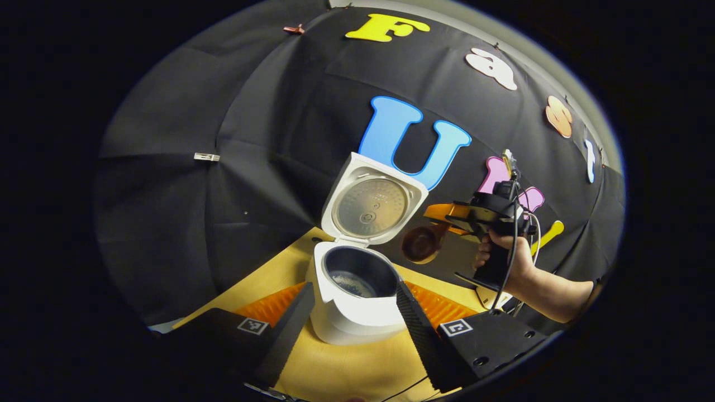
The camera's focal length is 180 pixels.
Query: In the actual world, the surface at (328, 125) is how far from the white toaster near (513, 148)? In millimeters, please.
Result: The camera can't see the white toaster from here.
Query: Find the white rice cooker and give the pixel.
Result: (357, 318)
